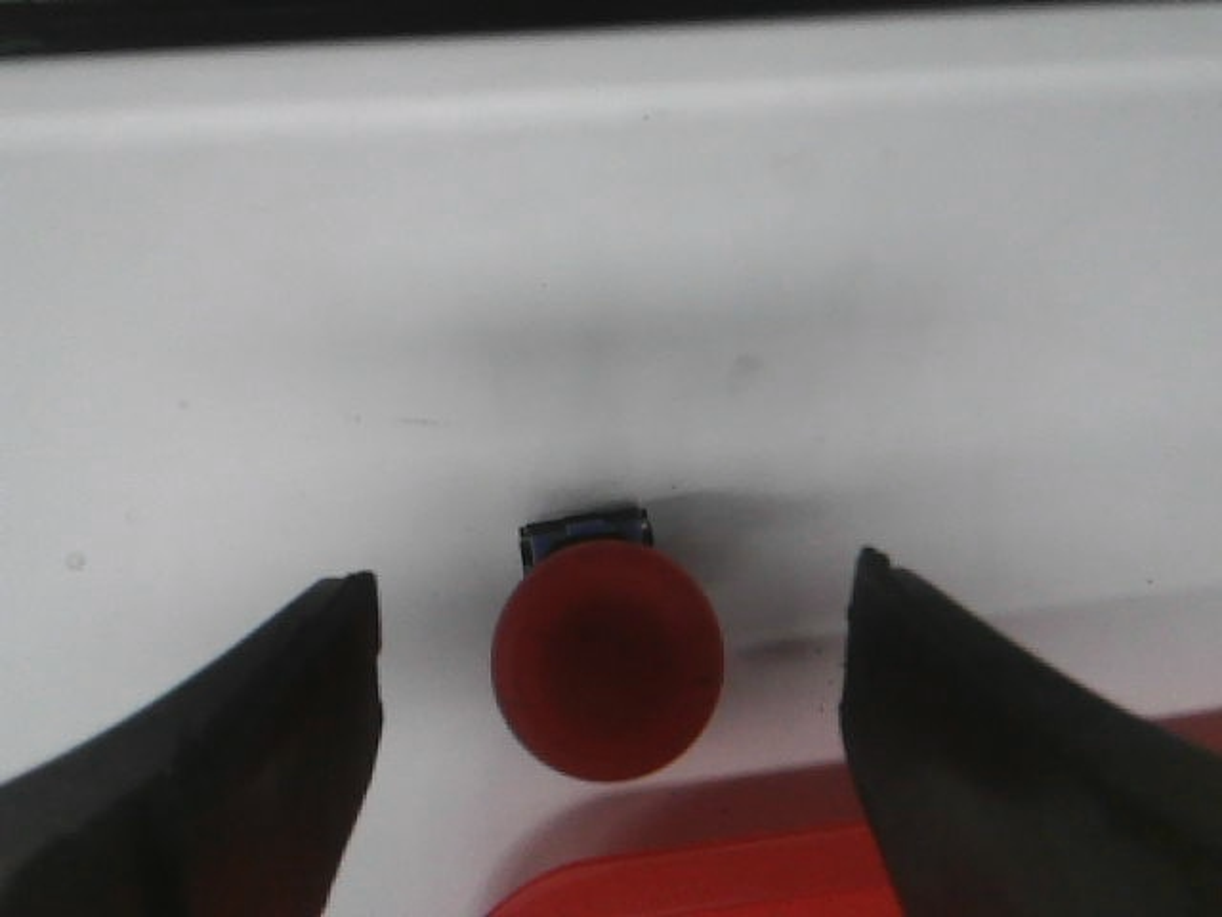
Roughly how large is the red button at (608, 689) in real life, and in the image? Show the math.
Real size ~ 3.9 cm
Opposite edges: (608, 541), (608, 780)
Size in the image = 780 - 541 = 239 px
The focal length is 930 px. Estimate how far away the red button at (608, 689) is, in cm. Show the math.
Depth = focal length * real size / size in the image = 930 * 3.9 / 239 = 15.2 cm
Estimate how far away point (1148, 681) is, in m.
0.241
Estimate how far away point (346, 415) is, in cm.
23.1
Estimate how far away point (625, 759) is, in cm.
15.7
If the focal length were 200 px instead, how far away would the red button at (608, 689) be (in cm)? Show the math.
Depth = focal length * real size / size in the image = 200 * 3.9 / 239 = 3.3 cm
